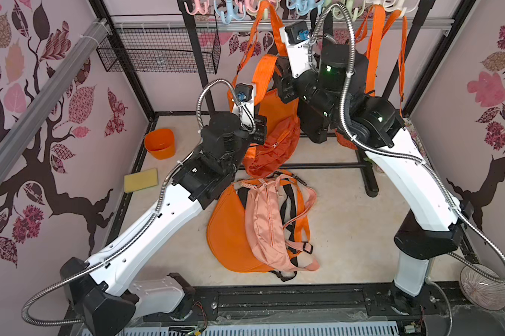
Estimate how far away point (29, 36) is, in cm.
63.9
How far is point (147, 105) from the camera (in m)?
1.194
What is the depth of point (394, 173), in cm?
44.0
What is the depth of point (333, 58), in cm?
39.6
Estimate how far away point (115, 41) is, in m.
0.946
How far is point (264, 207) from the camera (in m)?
0.866
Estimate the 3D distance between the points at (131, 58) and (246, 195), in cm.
70.4
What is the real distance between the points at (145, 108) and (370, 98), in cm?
102.8
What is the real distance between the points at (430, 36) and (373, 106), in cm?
79.3
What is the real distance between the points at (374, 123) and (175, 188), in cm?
34.9
